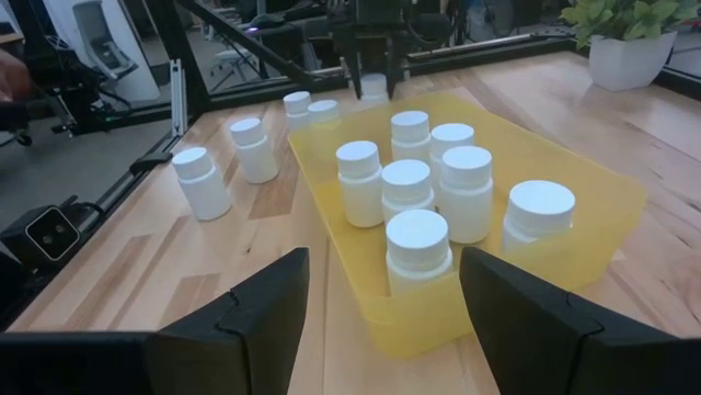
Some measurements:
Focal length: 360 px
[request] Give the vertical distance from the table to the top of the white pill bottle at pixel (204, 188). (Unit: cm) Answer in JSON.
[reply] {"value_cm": 7.3}
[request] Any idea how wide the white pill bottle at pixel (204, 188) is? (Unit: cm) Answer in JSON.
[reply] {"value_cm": 4.1}
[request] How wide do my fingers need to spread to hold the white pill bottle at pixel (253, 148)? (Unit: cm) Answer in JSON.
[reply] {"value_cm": 4.0}
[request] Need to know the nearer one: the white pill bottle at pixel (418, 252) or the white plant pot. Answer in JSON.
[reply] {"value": "white pill bottle"}
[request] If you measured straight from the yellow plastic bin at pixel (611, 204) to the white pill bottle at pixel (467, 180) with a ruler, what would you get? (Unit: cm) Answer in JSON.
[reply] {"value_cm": 9.1}
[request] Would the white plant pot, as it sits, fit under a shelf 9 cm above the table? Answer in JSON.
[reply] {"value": true}
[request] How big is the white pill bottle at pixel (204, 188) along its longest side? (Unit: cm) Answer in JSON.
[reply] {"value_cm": 7.8}
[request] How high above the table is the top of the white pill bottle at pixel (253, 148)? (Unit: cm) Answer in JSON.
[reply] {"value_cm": 7.3}
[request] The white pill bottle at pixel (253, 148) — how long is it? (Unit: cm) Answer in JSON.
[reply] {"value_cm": 7.6}
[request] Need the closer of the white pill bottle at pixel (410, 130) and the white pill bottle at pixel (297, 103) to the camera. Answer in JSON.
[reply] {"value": "white pill bottle at pixel (410, 130)"}
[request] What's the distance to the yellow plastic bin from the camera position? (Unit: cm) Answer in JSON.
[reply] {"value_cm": 22.8}
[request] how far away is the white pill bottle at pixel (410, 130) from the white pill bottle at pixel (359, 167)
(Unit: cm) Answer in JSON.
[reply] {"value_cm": 6.8}
